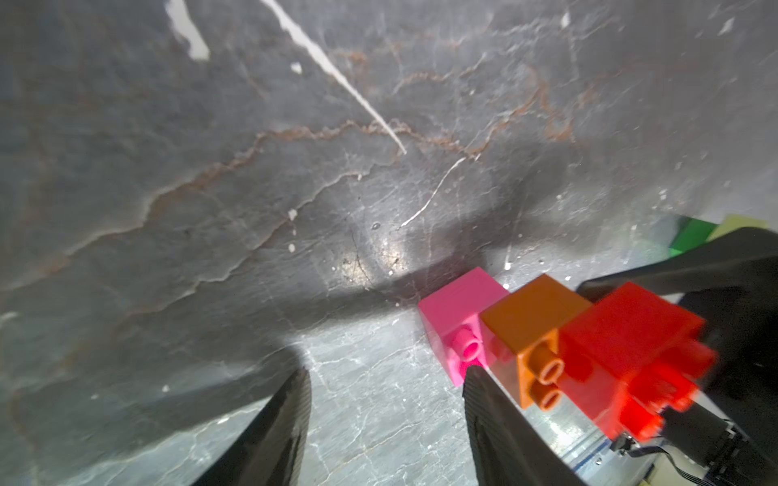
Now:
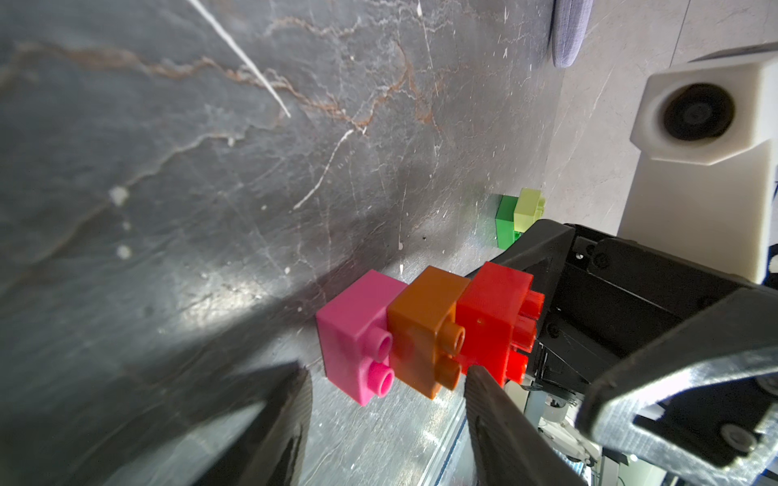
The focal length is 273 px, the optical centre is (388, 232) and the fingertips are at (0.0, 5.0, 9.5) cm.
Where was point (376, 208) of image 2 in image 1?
[482, 228]
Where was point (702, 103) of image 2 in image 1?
out of view
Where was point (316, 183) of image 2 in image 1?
[423, 205]
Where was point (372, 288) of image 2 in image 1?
[462, 299]
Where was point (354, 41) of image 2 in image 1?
[475, 77]
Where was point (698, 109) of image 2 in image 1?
out of view
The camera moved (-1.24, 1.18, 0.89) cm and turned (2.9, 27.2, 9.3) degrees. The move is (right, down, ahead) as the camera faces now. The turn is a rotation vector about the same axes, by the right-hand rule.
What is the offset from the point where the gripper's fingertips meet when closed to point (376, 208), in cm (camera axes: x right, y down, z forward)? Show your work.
Match in image 1: (482, 228)
Lens distortion: small
Corrected for the turn = (482, 228) rotated by (-2.9, -27.2, -9.3) degrees = (349, 238)
Parallax in y = 238 − 208 = 30 px
Pixels from centre = 238 − 232 = 6 px
Depth = (focal length × move down − pixels from centre × move ahead) / parallax = (273 × 1.18 − 6 × 0.89) / 30 = (322.14 − 5.34) / 30 = 316.8 / 30 = 10.6 cm
Right of the camera = (x − centre x) × depth / focal length = (376 − 388) × 10.6 / 273 = -0.5 cm
Down from the camera = (y − centre y) × depth / focal length = (208 − 232) × 10.6 / 273 = -0.9 cm
Offset = (right, down, depth) − fingertips = (-0.5, -0.9, 10.6) − (0.0, 5.0, 9.5) = (-0.5, -5.9, 1.1) cm
Between the fingers? no
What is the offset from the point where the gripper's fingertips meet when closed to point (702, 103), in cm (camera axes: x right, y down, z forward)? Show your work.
Match in image 1: out of view, so can't triangulate
Depth by eye ≈ 9.9 cm
Right of the camera ≈ 11.4 cm
Down from the camera ≈ -4.4 cm
Offset = (right, down, depth) − fingertips = (11.4, -4.4, 9.9) − (0.0, 5.0, 9.5) = (11.4, -9.4, 0.4) cm
Between the fingers? no
